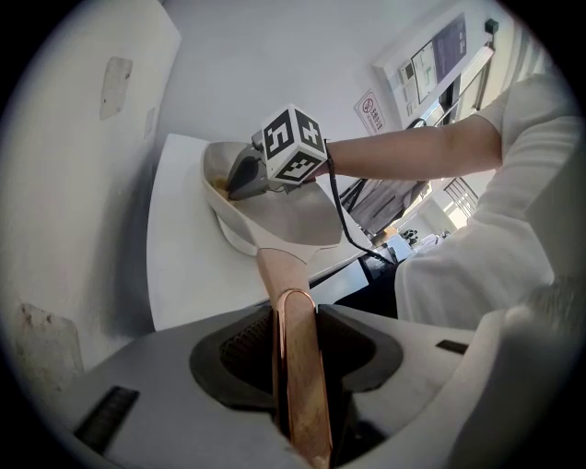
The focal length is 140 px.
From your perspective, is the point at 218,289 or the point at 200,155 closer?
the point at 218,289

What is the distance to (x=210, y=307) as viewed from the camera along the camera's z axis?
0.122 meters

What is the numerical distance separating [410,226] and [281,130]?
4996mm

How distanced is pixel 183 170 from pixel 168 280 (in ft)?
0.673

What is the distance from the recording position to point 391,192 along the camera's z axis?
34.49 inches

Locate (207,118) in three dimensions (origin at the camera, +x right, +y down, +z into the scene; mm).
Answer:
(-224, -307, 270)

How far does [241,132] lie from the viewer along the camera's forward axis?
0.351 meters

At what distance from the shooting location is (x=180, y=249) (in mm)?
136

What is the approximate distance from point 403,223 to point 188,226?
4959 millimetres

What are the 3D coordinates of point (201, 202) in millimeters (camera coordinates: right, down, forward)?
(-143, -51, 193)

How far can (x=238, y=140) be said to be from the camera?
364 mm

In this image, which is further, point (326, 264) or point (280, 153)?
point (326, 264)

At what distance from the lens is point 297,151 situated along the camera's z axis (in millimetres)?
146

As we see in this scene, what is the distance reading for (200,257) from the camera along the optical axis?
14.7 centimetres

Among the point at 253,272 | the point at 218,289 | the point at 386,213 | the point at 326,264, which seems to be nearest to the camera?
the point at 218,289

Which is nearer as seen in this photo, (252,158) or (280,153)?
(280,153)

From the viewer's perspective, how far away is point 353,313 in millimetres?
69

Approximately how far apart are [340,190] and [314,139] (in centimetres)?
74.1

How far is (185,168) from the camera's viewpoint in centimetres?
20.9

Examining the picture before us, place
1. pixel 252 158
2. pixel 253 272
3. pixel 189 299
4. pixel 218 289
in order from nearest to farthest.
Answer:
pixel 189 299 → pixel 218 289 → pixel 253 272 → pixel 252 158

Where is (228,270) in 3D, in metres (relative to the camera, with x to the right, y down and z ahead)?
(-0.080, 0.044, 0.159)

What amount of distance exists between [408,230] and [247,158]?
490.3 cm

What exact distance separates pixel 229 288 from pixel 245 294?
20 mm
